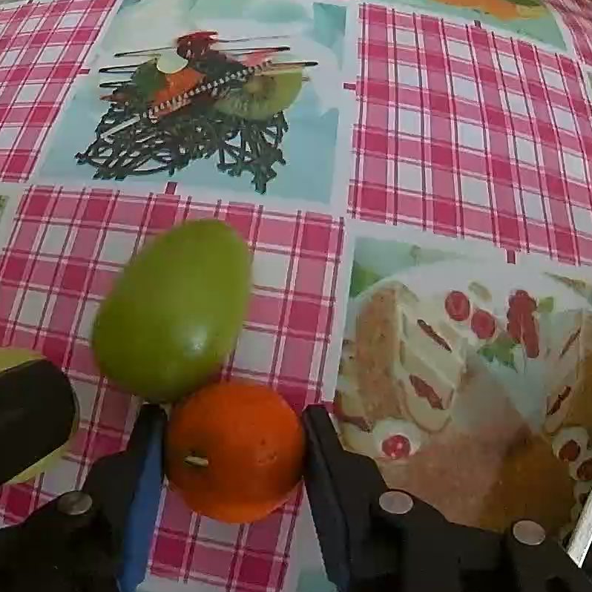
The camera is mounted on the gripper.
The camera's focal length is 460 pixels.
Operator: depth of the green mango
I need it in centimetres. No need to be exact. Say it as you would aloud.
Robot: Eleven centimetres.
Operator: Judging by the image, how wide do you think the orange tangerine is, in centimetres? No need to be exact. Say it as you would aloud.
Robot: Three centimetres.
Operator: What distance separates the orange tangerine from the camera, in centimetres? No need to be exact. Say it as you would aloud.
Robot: Ten centimetres.
